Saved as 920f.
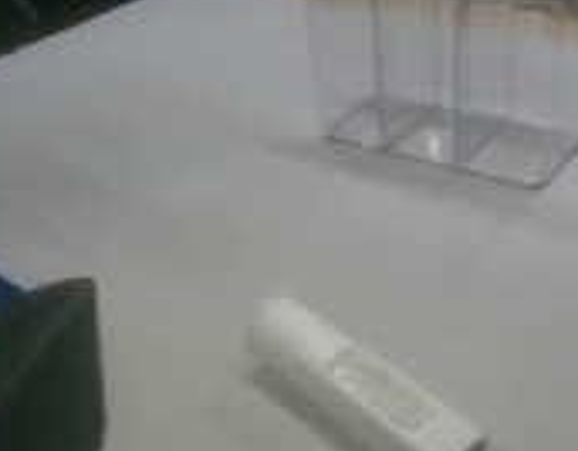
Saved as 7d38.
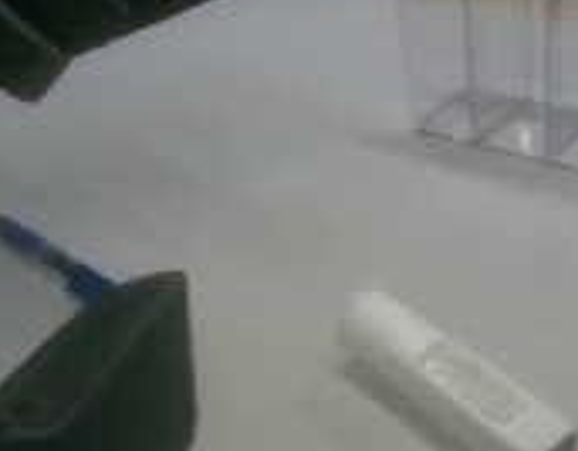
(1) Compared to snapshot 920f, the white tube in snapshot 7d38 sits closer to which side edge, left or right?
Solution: right
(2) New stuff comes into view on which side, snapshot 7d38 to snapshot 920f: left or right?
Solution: right
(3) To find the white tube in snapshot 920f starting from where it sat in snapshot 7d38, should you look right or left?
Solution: left
